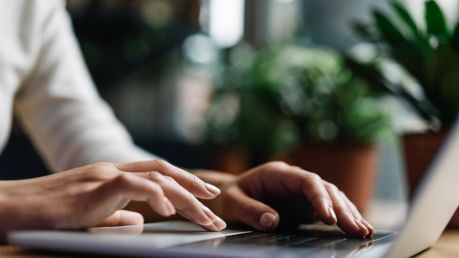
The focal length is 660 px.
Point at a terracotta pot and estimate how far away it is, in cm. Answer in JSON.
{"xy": [342, 168], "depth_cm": 103.2}
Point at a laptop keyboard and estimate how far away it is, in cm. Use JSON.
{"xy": [301, 239], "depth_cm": 50.1}
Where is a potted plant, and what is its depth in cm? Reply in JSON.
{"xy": [300, 114], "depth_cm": 111.7}
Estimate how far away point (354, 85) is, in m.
1.074
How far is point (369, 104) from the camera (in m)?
1.107
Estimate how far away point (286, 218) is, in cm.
61.8
